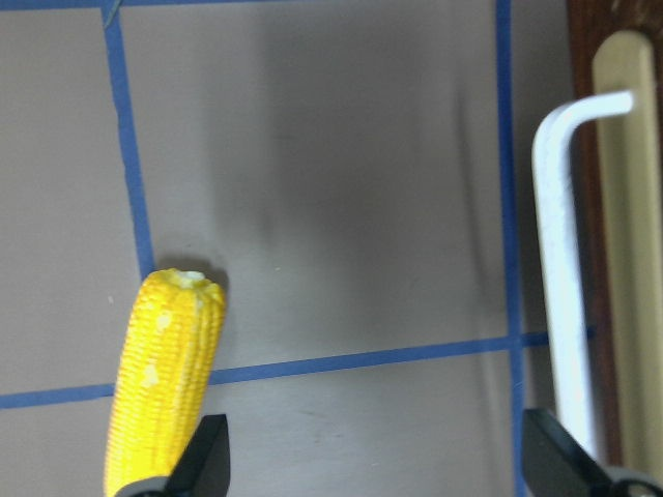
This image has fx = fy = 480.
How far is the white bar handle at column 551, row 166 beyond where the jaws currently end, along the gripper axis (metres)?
Looks like 0.021m.
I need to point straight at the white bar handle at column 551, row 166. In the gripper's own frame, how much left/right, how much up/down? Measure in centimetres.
It's 6.5cm right and 8.6cm up in the gripper's frame.
